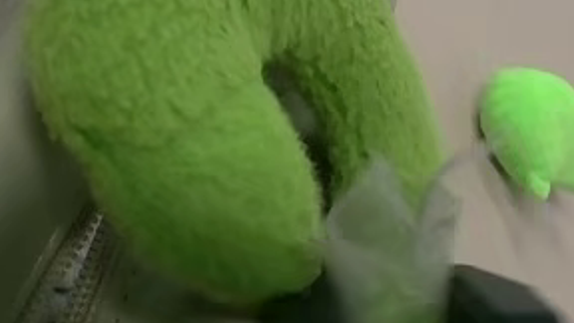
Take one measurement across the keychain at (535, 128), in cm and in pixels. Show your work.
Real size: about 7.6 cm
Edges: (535, 70), (535, 196)
Apparent size = 196 - 70 = 126 px
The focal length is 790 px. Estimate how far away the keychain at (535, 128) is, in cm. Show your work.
Distance from the camera = focal length * real size / apparent size = 790 * 7.6 / 126 = 47.7 cm
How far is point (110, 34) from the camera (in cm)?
8.2
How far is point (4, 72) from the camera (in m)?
0.089
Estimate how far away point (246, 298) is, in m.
0.089
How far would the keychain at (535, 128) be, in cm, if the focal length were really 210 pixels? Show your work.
Distance from the camera = focal length * real size / apparent size = 210 * 7.6 / 126 = 12.7 cm
